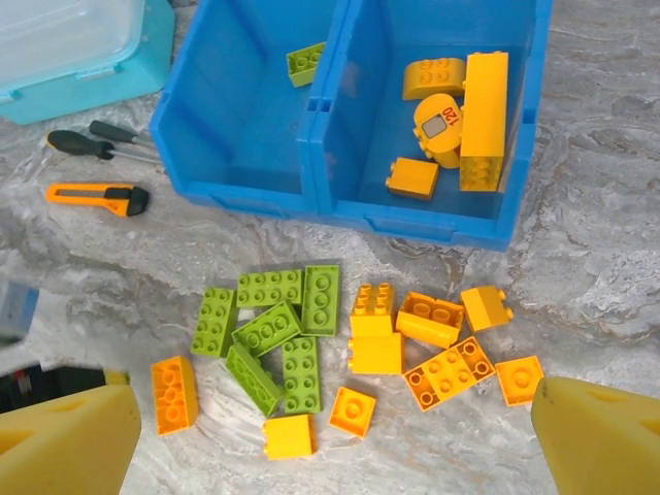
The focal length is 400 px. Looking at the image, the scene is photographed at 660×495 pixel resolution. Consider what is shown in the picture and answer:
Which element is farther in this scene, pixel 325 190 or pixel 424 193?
pixel 424 193

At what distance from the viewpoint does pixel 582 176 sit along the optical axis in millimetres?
347

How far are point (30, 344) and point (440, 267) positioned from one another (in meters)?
0.456

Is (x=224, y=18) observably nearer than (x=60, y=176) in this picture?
Yes

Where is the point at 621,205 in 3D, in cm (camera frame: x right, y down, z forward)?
(24.1, -3.5, 33.2)

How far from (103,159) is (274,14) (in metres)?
0.278

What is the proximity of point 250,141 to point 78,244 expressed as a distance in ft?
0.791

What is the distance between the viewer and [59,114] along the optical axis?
54.6 cm

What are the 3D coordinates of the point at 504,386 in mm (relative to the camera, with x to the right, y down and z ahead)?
(132, 106, 305)

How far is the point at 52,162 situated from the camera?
0.533 metres

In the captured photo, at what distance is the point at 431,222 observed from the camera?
31.1cm

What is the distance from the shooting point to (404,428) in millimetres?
325

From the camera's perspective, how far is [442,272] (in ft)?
1.162

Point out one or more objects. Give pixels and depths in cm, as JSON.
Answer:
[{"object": "loose legos", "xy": [301, 373], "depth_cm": 35.0}, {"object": "blue bin", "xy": [248, 196], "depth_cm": 36.5}]

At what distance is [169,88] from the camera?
354mm

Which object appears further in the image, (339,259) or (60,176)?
(60,176)

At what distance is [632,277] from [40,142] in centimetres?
70.3

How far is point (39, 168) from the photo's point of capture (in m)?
0.535
